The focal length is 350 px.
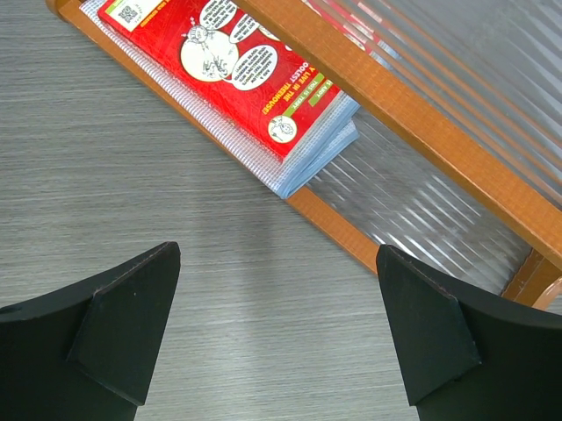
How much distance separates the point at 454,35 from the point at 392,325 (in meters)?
0.325

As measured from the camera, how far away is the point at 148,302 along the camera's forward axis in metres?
0.116

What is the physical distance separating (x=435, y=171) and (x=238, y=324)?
0.738 ft

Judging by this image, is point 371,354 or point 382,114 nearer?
point 382,114

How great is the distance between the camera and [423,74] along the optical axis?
12.45 inches

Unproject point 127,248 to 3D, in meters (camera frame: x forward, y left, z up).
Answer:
(0.299, 0.135, -0.034)

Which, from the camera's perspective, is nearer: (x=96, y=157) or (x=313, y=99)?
(x=313, y=99)

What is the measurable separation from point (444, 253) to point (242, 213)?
0.612 ft

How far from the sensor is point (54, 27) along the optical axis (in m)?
0.313

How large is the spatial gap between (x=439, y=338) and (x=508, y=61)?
1.172 ft

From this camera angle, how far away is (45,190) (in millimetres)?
299

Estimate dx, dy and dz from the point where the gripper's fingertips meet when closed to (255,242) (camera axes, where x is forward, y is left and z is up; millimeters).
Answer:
(158, 21, -11)

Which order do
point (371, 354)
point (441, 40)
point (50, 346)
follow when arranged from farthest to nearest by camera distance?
point (441, 40)
point (371, 354)
point (50, 346)

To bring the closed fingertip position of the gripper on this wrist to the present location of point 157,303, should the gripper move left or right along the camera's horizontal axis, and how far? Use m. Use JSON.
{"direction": "left", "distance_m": 0.042}

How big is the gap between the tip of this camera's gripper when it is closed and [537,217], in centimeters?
12.6

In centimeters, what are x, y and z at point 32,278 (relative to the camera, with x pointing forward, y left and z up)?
(29.1, 21.4, -5.9)

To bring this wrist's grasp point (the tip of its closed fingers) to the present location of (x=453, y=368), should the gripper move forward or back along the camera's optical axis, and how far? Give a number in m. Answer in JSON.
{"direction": "back", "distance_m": 0.066}

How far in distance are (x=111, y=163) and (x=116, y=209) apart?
41mm

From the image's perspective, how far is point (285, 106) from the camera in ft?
0.909

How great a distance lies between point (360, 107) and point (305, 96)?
58mm

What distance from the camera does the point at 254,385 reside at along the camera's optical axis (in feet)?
0.968

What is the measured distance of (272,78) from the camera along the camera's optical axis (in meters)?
0.280

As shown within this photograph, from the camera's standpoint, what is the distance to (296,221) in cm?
31.1

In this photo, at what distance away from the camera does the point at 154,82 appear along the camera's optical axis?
11.44 inches

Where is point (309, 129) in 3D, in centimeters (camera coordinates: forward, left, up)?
(27.6, -2.2, 6.5)

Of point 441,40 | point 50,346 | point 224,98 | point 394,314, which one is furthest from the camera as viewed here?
point 441,40

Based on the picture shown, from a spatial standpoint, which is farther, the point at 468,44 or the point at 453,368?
the point at 468,44
